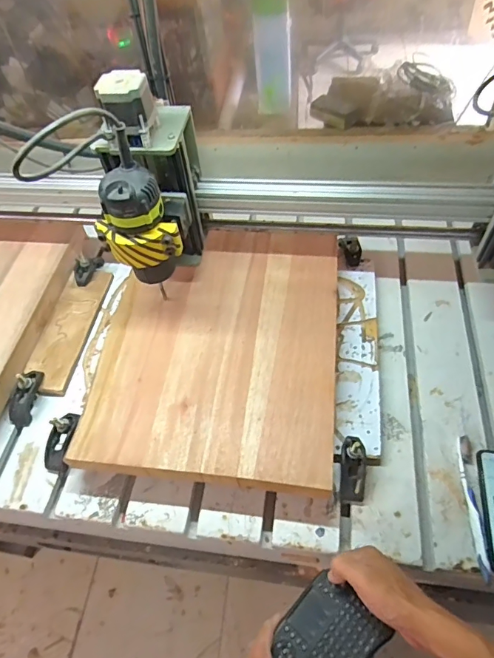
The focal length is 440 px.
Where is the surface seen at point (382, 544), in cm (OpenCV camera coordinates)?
(17.7, 28.2, 57.3)

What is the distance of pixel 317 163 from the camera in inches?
42.22

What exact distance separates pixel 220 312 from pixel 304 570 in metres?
0.426

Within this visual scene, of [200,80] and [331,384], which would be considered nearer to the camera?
[331,384]

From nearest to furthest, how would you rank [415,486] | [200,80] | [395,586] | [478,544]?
[395,586]
[478,544]
[415,486]
[200,80]

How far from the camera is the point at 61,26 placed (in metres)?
1.072

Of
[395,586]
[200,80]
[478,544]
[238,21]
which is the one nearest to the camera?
[395,586]

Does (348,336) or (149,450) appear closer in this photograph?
(149,450)

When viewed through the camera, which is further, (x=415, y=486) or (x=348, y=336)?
(x=348, y=336)

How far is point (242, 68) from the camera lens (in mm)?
1312

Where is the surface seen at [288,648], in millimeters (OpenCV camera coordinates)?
(44, 335, 461)

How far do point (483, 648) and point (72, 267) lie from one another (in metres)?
0.831

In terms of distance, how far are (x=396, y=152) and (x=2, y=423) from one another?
0.996 metres

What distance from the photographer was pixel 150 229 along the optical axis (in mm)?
590

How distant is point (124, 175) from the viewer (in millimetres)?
556

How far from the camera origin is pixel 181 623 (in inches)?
47.50

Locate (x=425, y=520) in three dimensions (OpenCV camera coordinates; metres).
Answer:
(0.239, 0.257, 0.587)

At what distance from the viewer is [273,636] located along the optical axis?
0.462m

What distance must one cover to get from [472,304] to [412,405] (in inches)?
9.32

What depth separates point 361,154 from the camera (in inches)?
41.24

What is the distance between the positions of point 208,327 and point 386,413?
1.016ft

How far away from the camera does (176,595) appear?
4.068 ft

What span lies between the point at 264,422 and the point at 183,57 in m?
0.940
